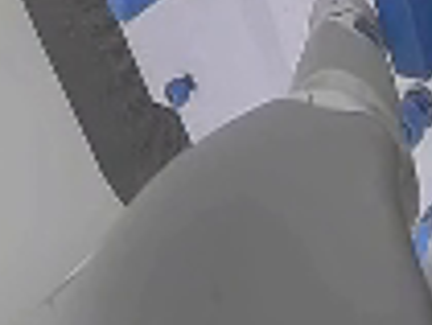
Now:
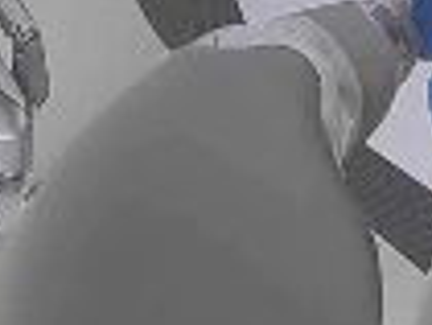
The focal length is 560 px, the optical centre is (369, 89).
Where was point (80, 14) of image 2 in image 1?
[41, 182]
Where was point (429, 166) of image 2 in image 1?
out of view
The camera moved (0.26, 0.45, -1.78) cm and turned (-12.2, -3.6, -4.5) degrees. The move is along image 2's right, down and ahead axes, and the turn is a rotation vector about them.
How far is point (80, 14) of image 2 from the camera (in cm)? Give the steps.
Match in image 1: (41, 182)
Lens distortion: too large to triangulate
Depth ≈ 126.2 cm
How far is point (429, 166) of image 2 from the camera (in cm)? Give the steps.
Match in image 1: out of view, so can't triangulate
Depth ≈ 29.1 cm
